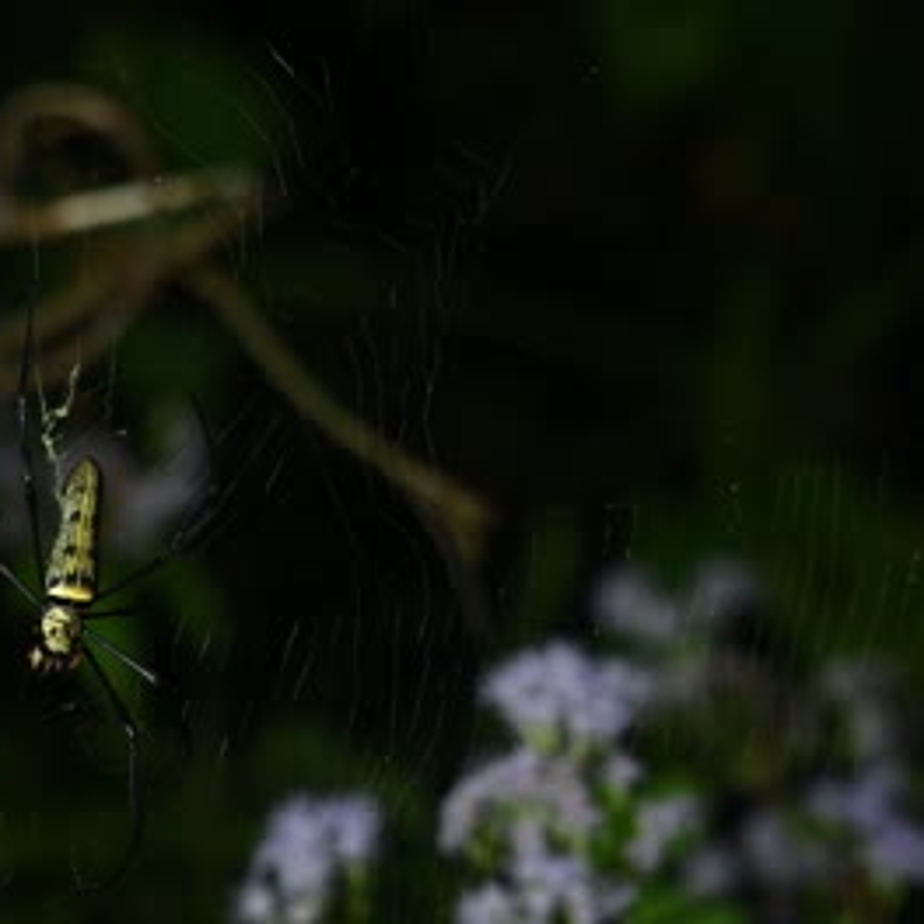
Tell me the distance from the viewpoint to the spider near (x=64, y=596). -> 78 cm
Tell me the distance from the viewpoint to pixel (x=61, y=544). -> 79 cm
Tell me the distance from the viewpoint to pixel (x=411, y=768). -> 63 cm
Tell me the distance from the viewpoint to pixel (x=386, y=754). -> 64 cm
Tell me the distance from the viewpoint to pixel (x=694, y=705). -> 77 cm
need distance pixel (x=694, y=705) to the spider near (x=64, y=596) -> 15 cm
